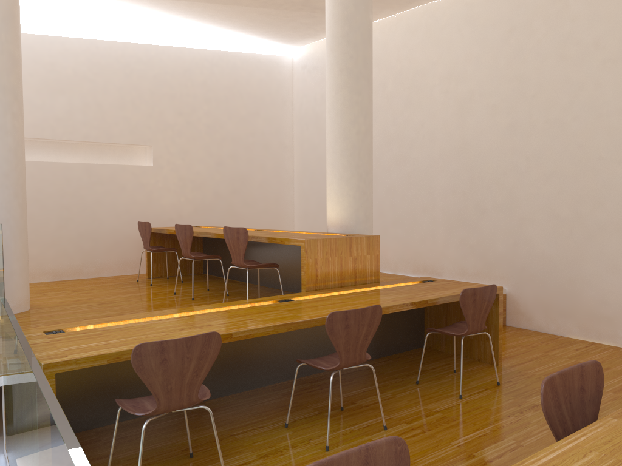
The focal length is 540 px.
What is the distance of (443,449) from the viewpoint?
2.70m

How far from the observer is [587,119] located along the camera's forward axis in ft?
15.6

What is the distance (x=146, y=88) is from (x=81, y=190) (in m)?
1.54

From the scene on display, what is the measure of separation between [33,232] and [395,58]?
15.4ft

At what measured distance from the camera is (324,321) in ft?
9.92

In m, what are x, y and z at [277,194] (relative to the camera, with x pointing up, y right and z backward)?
(0.58, -0.50, -8.13)

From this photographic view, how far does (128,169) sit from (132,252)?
1.05 m

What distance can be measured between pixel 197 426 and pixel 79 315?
177 centimetres

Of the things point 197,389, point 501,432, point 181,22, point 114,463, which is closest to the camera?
point 197,389

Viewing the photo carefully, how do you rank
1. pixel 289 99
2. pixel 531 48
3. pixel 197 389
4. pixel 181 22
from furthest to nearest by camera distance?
pixel 289 99 → pixel 181 22 → pixel 531 48 → pixel 197 389

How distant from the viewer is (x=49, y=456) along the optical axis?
1.24 metres

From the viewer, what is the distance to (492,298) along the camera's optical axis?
11.8 ft

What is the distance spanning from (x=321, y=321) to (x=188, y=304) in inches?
79.4

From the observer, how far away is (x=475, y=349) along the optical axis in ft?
13.9

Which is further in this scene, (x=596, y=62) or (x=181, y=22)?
(x=181, y=22)

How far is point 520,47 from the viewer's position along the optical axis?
206 inches

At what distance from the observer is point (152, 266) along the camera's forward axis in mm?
6446

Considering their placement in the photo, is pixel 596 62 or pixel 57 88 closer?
pixel 596 62

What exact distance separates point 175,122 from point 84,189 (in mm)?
1472

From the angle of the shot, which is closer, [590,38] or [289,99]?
[590,38]

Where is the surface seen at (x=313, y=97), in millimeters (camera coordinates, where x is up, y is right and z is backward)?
(1966, 40, -7835)

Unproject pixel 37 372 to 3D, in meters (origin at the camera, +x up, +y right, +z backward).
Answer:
(-0.39, -0.76, -1.49)

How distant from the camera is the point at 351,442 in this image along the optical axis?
2.78m
